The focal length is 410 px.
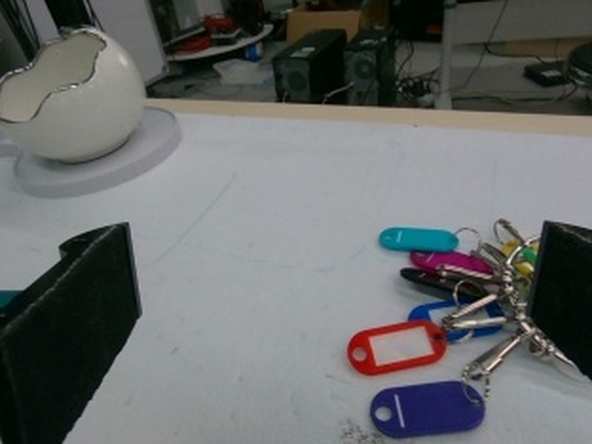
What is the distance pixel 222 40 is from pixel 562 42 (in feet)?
6.355

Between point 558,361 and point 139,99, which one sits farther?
point 139,99

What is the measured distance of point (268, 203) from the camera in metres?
0.316

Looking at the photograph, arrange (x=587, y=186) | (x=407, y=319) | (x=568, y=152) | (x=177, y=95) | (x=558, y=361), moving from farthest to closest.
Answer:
(x=177, y=95)
(x=568, y=152)
(x=587, y=186)
(x=407, y=319)
(x=558, y=361)

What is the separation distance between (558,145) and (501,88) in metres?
1.796

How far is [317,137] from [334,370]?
0.800 ft

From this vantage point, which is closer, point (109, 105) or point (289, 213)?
point (289, 213)

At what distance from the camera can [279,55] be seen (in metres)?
1.602

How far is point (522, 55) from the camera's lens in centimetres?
208.7

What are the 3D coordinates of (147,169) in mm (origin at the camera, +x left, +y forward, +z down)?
(140, 383, -49)

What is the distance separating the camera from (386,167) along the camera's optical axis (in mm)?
333

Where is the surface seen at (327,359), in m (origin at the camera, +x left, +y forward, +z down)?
(-0.015, 0.205, 0.068)

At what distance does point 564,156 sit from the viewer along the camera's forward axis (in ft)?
1.026

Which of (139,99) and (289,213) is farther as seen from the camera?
(139,99)

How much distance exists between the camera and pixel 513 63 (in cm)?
207.6

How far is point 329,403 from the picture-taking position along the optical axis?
18.7 centimetres

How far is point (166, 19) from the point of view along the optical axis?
270.0 centimetres

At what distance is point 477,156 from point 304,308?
0.645 feet

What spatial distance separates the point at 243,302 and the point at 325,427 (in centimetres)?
8.7

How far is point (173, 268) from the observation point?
273 mm

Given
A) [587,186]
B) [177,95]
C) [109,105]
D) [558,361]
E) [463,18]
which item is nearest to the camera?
[558,361]

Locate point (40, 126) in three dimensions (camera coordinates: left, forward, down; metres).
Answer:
(0.211, 0.334, -0.079)

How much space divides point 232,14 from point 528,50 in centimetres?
194.3
